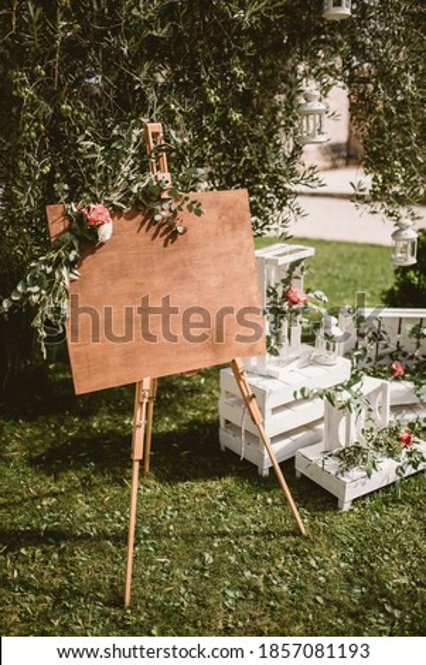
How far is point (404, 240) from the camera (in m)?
5.199
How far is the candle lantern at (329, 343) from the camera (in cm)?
469.1
